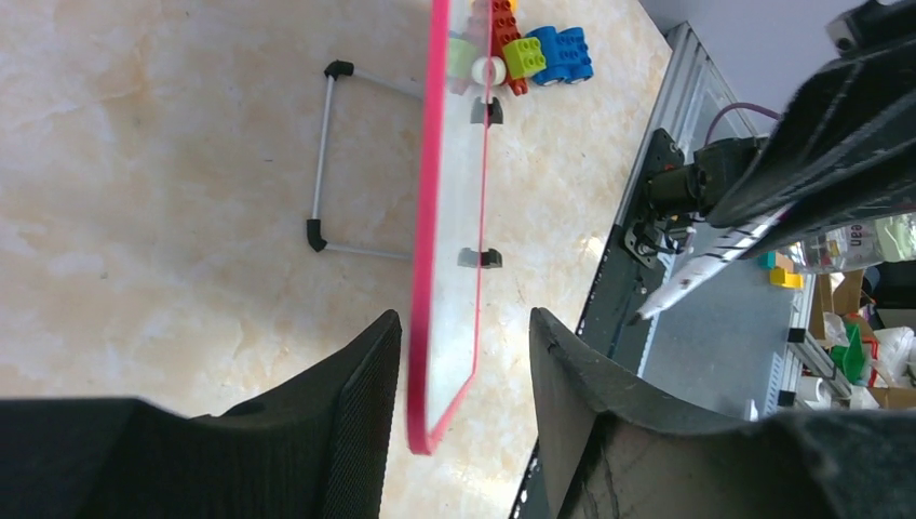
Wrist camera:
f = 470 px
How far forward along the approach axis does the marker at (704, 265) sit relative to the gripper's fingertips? The marker at (704, 265): 0.038 metres.
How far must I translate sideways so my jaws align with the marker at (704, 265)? 0.097 metres right, roughly.
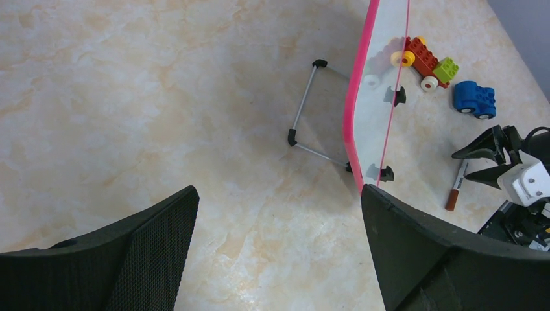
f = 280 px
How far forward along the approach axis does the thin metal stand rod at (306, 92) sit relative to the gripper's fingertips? The thin metal stand rod at (306, 92): 0.279 metres.
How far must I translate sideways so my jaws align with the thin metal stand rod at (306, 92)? 0.041 metres right, roughly.
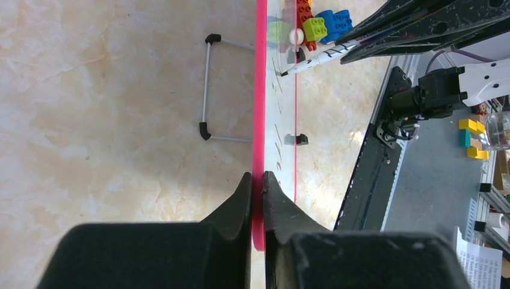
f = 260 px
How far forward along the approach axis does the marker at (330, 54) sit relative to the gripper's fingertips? The marker at (330, 54): 0.126 metres.
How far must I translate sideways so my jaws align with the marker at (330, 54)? 0.062 metres right, roughly.
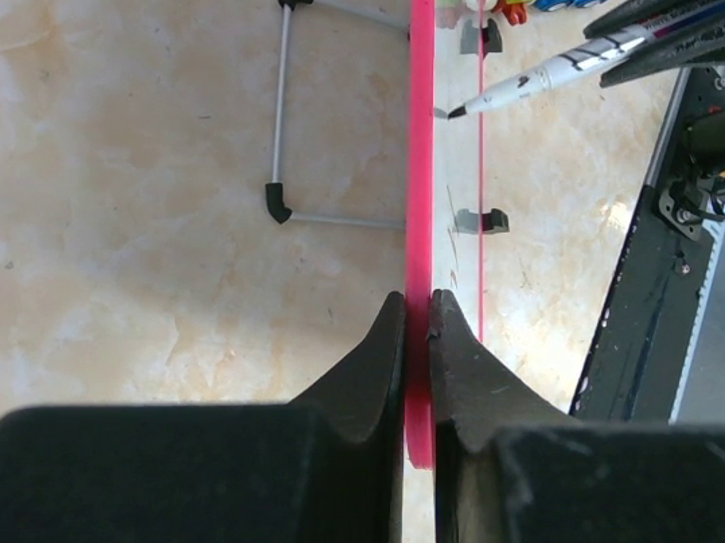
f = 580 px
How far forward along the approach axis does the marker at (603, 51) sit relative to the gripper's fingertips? The marker at (603, 51): 0.085 metres.
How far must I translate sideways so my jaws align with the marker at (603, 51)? 0.059 metres right, roughly.
